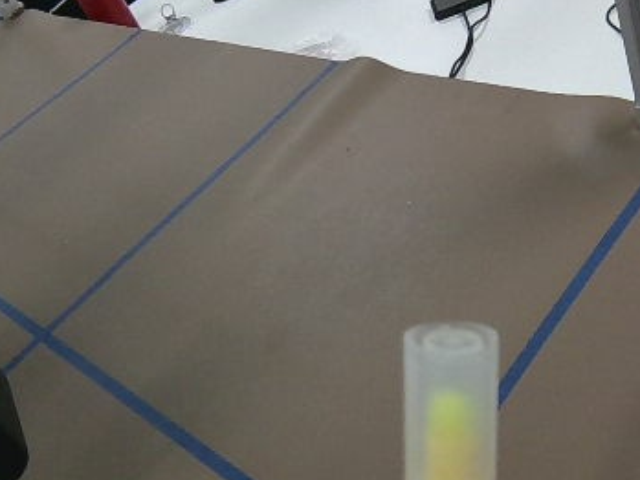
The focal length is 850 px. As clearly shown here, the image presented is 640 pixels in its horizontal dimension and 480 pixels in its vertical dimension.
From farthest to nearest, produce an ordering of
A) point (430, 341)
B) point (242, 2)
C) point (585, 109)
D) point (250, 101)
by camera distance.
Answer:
point (242, 2) > point (250, 101) > point (585, 109) > point (430, 341)

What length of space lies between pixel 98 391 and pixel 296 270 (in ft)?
0.577

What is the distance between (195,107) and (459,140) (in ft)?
1.162

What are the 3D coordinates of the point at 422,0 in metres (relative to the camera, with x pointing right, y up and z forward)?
(0.141, 0.330, 1.143)

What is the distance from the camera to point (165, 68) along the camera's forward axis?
1.046m

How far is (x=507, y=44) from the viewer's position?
98.2 centimetres

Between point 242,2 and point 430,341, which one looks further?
point 242,2

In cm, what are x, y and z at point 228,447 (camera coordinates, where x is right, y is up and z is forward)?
(-6.0, -13.7, 57.4)

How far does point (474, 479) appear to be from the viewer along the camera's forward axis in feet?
0.443

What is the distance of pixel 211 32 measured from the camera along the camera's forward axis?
52.97 inches

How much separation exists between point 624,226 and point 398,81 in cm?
31.5

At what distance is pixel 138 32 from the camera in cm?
117.2

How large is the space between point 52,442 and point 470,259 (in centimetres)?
33.5

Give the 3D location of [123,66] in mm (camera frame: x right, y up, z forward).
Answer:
(-253, 225, 1103)

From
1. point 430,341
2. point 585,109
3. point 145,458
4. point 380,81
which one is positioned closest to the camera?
point 430,341

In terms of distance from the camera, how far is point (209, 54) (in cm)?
102.8

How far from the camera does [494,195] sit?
0.640 m

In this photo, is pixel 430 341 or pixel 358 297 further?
pixel 358 297

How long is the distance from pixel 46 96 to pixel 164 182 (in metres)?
0.371

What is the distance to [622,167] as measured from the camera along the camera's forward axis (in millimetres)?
604

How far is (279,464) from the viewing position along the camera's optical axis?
54.6 centimetres

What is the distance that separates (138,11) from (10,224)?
718 millimetres
